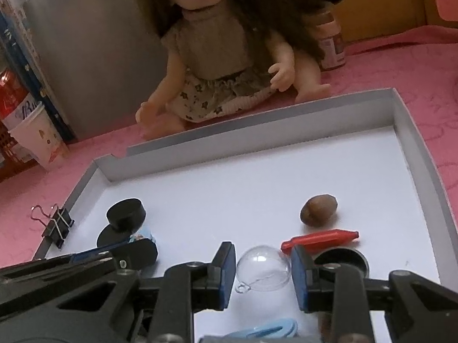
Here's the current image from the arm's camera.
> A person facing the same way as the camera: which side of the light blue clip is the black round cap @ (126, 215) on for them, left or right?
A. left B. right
A. left
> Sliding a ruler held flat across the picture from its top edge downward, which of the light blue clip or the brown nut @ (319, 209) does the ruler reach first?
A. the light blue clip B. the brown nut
B. the brown nut
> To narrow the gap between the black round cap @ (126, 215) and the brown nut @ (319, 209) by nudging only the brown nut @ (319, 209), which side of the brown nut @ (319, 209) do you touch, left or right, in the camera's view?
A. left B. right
B. right
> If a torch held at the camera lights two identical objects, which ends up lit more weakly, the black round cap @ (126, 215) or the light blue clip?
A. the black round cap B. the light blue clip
A. the black round cap
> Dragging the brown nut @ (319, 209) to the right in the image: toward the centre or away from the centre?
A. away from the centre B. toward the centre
A. away from the centre
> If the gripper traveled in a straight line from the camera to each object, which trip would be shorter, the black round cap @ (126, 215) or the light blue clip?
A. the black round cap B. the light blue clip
B. the light blue clip
